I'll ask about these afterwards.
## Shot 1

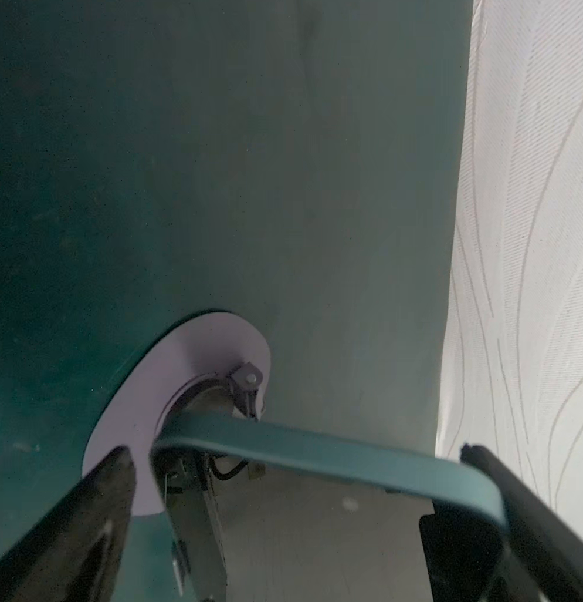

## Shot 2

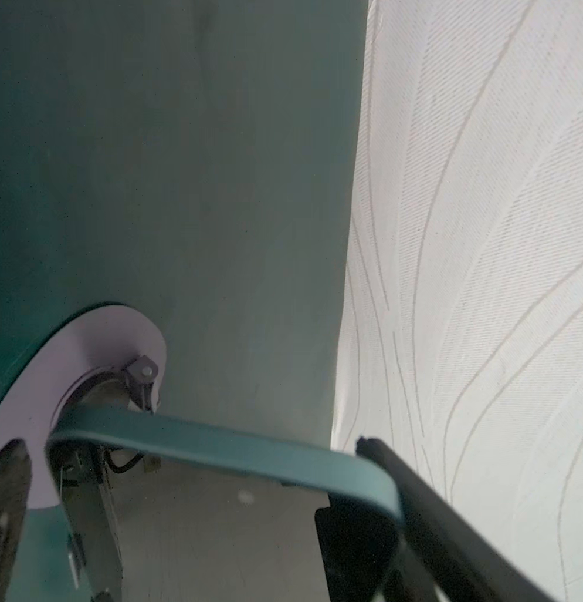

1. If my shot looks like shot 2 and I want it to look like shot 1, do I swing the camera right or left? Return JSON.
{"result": "left"}
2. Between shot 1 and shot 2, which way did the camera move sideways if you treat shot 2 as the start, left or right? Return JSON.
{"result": "left"}
